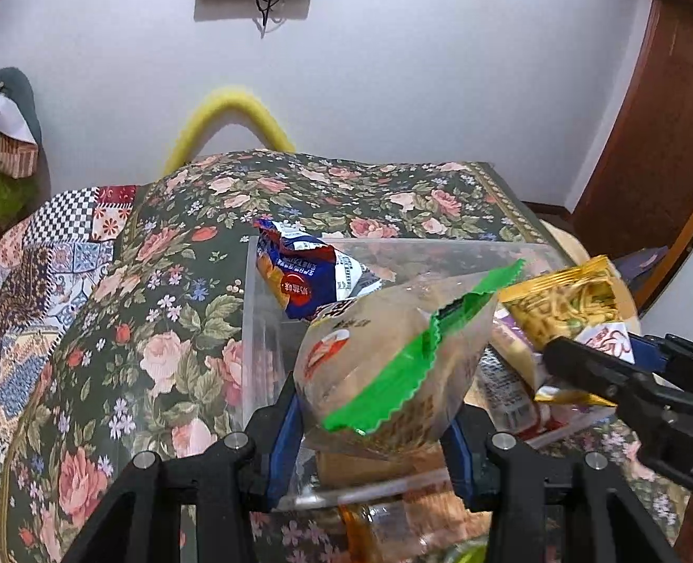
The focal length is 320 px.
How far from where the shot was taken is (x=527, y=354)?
188mm

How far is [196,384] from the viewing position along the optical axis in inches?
7.92

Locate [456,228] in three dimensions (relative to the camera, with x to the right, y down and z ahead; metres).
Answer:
(0.151, -0.075, 0.424)

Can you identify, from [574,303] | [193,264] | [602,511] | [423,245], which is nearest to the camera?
[602,511]

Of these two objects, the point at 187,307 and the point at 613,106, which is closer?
the point at 187,307

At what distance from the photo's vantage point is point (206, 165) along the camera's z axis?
0.505 metres

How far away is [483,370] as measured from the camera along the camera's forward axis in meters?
0.206

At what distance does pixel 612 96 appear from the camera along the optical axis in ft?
4.157

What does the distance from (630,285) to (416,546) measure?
1.730m

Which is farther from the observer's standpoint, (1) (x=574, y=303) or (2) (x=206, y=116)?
(2) (x=206, y=116)

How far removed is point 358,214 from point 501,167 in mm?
1538

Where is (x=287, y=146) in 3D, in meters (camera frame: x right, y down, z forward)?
(-0.250, -0.557, 1.239)

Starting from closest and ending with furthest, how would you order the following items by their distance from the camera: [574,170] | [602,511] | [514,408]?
[602,511] < [514,408] < [574,170]

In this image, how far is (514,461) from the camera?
0.061 metres

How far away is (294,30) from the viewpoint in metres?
0.907

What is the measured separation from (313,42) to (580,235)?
6.599 ft

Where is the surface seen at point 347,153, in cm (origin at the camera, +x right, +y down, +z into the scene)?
(-0.3, -56.4, 134.6)

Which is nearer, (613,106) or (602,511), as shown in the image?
(602,511)

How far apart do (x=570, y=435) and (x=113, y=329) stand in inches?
15.46

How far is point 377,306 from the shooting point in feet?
0.280

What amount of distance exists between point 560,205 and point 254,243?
238.5 centimetres

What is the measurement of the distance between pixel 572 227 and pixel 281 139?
194.7cm

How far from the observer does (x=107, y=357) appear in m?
0.200
